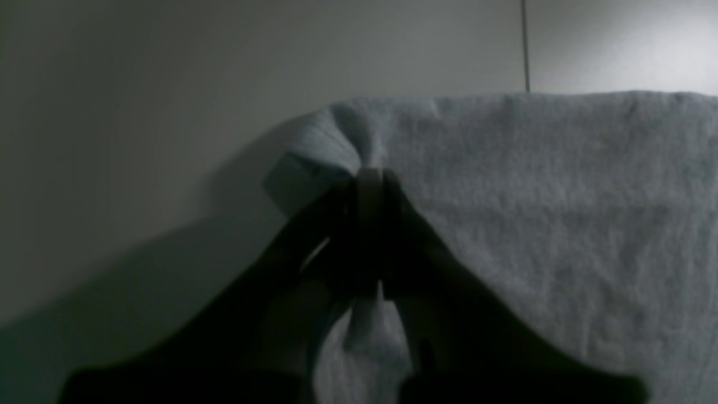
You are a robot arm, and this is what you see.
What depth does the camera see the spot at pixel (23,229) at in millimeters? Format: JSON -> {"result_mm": 99}
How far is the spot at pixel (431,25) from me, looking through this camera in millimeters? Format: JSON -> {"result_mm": 128}
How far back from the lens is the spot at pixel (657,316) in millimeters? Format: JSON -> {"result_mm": 158}
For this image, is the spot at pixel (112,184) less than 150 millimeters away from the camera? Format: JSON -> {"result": true}
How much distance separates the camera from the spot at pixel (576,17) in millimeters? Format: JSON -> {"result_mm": 147}
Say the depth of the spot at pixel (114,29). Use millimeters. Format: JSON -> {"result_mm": 102}
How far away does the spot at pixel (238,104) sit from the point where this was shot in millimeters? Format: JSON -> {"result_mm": 112}
